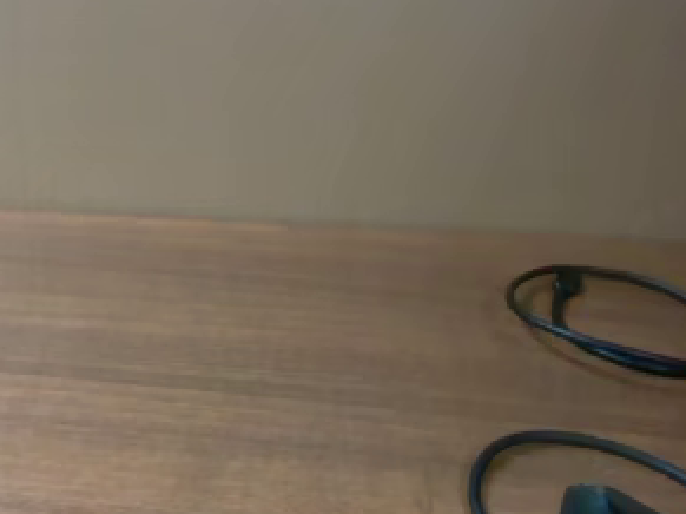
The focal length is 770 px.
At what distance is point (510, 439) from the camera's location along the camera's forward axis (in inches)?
16.26

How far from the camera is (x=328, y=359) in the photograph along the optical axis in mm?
464

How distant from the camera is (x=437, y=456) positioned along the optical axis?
39.9cm

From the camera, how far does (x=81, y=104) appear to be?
1.922 ft

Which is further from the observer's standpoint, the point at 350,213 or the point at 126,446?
the point at 350,213

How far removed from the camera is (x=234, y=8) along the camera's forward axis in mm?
562

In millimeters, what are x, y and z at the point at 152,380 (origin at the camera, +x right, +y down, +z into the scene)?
(-110, 71, 428)

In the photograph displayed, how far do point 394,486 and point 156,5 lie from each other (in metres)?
0.39

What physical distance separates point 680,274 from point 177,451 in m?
0.41

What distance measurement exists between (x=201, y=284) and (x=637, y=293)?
0.30 m

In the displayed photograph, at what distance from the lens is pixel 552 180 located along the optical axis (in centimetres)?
63.8

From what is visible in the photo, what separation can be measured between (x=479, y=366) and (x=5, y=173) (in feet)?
1.34

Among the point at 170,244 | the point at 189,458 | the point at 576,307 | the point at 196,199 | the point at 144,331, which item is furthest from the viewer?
the point at 196,199

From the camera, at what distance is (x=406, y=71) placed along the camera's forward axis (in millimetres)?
594

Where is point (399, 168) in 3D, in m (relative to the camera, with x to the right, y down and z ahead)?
(0.042, -0.071, 0.627)

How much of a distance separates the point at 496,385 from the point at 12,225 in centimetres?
39.0

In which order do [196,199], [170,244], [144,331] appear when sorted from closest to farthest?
[144,331] → [170,244] → [196,199]

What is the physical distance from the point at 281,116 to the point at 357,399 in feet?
0.85

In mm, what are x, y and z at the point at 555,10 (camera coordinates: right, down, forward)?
(149, -178, 581)

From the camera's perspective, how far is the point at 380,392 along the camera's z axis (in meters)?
0.44

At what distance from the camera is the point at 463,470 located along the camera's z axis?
0.39m

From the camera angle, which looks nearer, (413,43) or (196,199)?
(413,43)

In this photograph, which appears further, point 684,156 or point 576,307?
point 684,156
